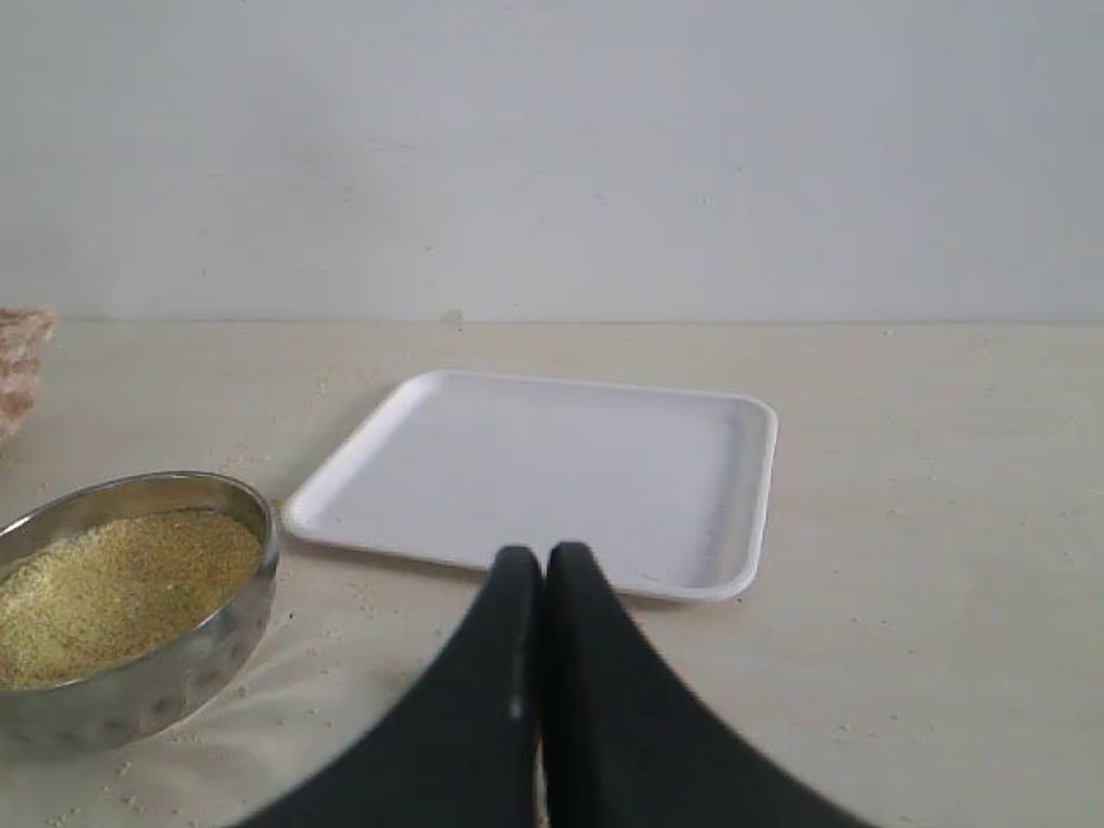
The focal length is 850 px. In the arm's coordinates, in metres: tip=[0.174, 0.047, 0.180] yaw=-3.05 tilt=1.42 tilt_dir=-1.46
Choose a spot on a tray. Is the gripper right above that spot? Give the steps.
Tray: at (470, 464)
Going straight down, the gripper lands: below the image
Offset right in the image ≈ -0.066 m
Offset up in the image ≈ 0.342 m
Image right, in the arm's axes = (cos(yaw), sin(yaw)) = (cos(-3.05), sin(-3.05)) = (-0.996, -0.091)
Image up, in the arm's axes = (-sin(yaw), cos(yaw)) = (0.091, -0.996)
Move = offset right × image right + offset up × image up = -0.066 × (-0.996, -0.091) + 0.342 × (0.091, -0.996) = (0.097, -0.335) m
Target = tip + move = (0.174, 0.047) + (0.097, -0.335) = (0.271, -0.288) m
Distance to move = √(0.097² + (-0.335)²) = 0.349 m
Lined up (within 0.02 m)? 0.349 ≥ 0.02, so no
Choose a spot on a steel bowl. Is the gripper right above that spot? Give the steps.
Steel bowl: at (131, 699)
Going straight down, the gripper lands: below the image
Offset right in the image ≈ -0.168 m
Offset up in the image ≈ 0.131 m
Image right, in the arm's axes = (cos(yaw), sin(yaw)) = (cos(-3.05), sin(-3.05)) = (-0.996, -0.091)
Image up, in the arm's axes = (-sin(yaw), cos(yaw)) = (0.091, -0.996)
Move = offset right × image right + offset up × image up = -0.168 × (-0.996, -0.091) + 0.131 × (0.091, -0.996) = (0.179, -0.115) m
Target = tip + move = (0.174, 0.047) + (0.179, -0.115) = (0.353, -0.068) m
Distance to move = √(0.179² + (-0.115)²) = 0.213 m
Lined up (within 0.02 m)? 0.213 ≥ 0.02, so no
